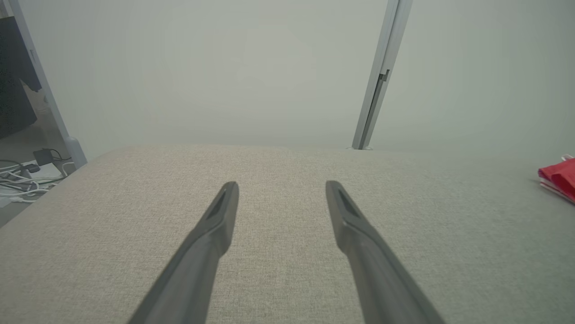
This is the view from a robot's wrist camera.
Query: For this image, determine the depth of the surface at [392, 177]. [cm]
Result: 38.2 centimetres
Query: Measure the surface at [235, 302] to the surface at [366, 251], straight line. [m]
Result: 0.165 metres
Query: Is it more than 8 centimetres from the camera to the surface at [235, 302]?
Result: yep
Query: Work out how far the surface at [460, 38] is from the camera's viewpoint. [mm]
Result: 639 millimetres
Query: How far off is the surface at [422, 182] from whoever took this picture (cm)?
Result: 37.7 centimetres
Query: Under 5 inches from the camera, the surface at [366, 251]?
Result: yep
